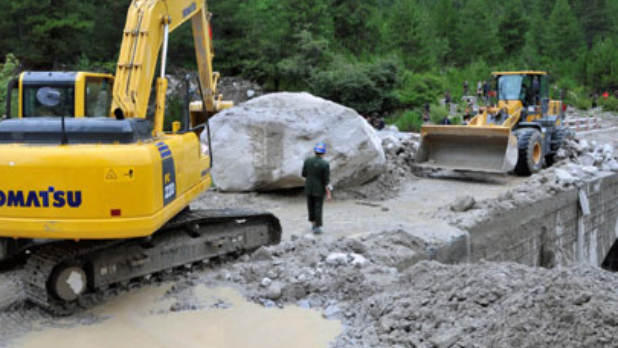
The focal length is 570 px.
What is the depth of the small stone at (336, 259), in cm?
651.6
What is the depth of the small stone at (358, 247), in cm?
724.6
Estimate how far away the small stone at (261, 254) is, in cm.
674.6
